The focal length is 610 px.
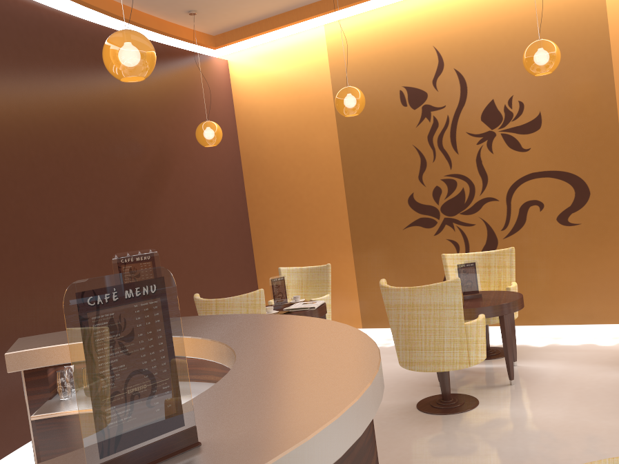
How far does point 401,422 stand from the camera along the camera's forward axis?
14.5ft

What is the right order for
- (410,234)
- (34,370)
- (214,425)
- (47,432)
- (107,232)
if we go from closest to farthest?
(214,425), (47,432), (34,370), (107,232), (410,234)

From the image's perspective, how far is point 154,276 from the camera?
136 cm

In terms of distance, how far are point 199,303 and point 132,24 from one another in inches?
129

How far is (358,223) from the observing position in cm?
751

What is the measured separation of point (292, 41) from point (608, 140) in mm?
3921

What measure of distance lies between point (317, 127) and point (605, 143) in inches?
131

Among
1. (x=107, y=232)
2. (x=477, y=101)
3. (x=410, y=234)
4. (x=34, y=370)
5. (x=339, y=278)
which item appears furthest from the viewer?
(x=339, y=278)

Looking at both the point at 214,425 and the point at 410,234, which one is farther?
the point at 410,234

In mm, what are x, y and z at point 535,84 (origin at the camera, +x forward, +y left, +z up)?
(6310, -2340, 1531)

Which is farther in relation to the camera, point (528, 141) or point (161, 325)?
point (528, 141)

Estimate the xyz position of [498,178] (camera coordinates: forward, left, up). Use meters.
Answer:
(6.59, -2.05, 0.58)

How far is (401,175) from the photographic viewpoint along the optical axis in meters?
7.16

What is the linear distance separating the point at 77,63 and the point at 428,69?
3.69m

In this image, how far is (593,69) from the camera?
6.02m

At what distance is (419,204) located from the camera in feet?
23.2

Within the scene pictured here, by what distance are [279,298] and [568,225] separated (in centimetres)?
308

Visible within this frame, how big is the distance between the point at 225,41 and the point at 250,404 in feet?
22.3

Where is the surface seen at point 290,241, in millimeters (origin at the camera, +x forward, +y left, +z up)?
(8050, 252, -128)

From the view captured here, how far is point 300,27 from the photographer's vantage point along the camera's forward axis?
7536 millimetres

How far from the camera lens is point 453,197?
22.5 ft

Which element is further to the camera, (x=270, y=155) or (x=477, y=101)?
(x=270, y=155)

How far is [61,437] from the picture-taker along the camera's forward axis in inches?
114
